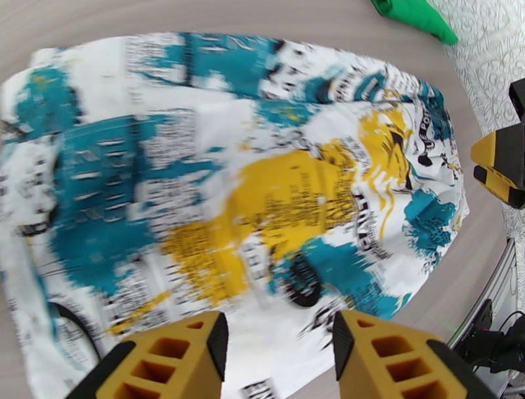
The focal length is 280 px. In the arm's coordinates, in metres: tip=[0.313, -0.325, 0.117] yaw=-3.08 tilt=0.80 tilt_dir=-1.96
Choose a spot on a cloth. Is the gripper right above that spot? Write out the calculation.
Cloth: pixel (262, 197)
Going straight down, the gripper lands at: (218, 299)
Error right in the image ≈ 0.027 m
Error up in the image ≈ 0.067 m
Image right, in the arm's axes = (cos(yaw), sin(yaw)) = (cos(-3.08), sin(-3.08)) = (-0.998, -0.062)
Image up, in the arm's axes = (-sin(yaw), cos(yaw)) = (0.062, -0.998)
Move = error right × image right + error up × image up = 0.027 × (-0.998, -0.062) + 0.067 × (0.062, -0.998) = (-0.023, -0.069) m
New position = tip + move = (0.313, -0.325) + (-0.023, -0.069) = (0.290, -0.394) m
Length of the move = √((-0.023)² + (-0.069)²) = 0.073 m
Lined up (within 0.02 m)? 0.073 ≥ 0.02, so no
